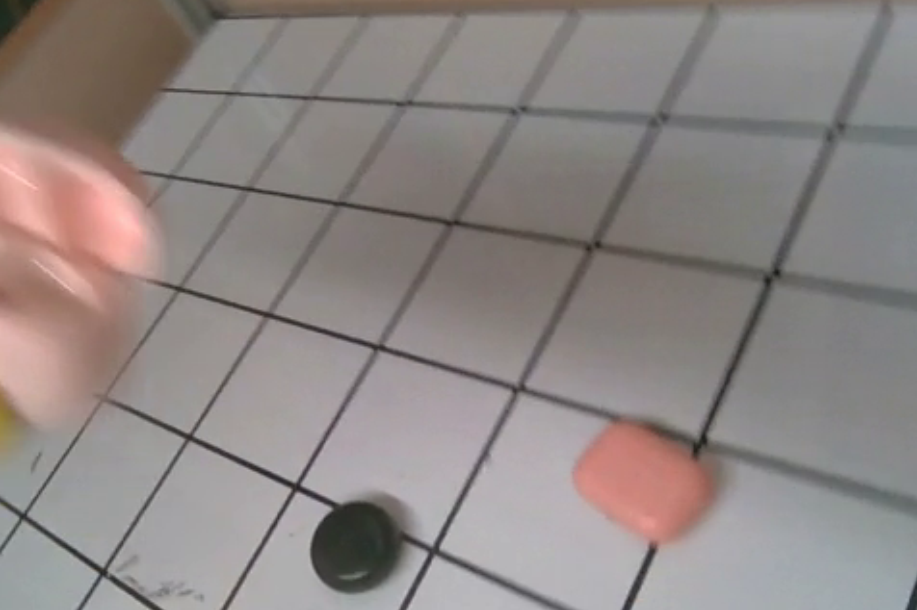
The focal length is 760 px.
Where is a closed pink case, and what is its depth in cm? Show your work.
Location: (644, 482)
Edge pixels: (594, 441), (696, 521)
Apparent size = sqrt((696 - 594)^2 + (521 - 441)^2) = 130 px
Real size: about 5.8 cm
Distance from the camera = focal length * real size / apparent size = 760 * 5.8 / 130 = 33.9 cm
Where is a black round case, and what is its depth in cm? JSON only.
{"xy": [359, 541], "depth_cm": 39.2}
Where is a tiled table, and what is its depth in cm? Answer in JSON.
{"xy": [864, 199], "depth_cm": 38.7}
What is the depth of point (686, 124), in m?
0.459
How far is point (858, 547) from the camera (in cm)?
31.4
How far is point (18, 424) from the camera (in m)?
0.135
